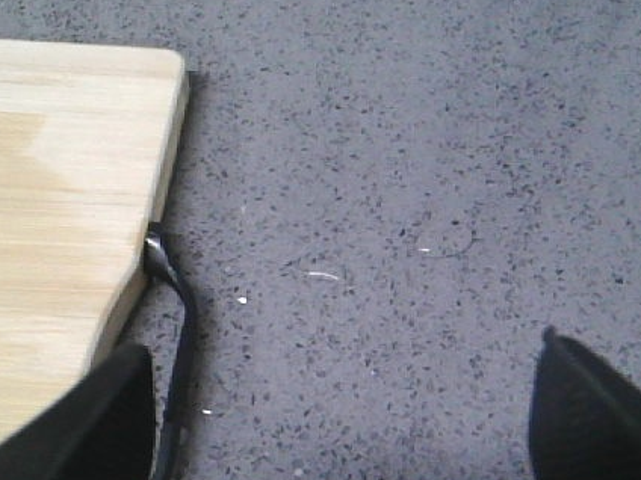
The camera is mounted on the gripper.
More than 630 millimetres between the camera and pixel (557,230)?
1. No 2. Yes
1. No
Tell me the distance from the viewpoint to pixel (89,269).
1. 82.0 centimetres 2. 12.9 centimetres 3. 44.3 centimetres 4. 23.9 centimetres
4. 23.9 centimetres
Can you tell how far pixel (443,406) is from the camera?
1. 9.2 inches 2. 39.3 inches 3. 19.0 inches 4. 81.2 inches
1. 9.2 inches
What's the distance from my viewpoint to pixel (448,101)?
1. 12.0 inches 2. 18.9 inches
1. 12.0 inches
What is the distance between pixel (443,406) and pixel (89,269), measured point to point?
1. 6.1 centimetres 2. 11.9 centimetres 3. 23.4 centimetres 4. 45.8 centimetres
2. 11.9 centimetres
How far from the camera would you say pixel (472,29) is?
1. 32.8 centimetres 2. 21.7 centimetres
1. 32.8 centimetres
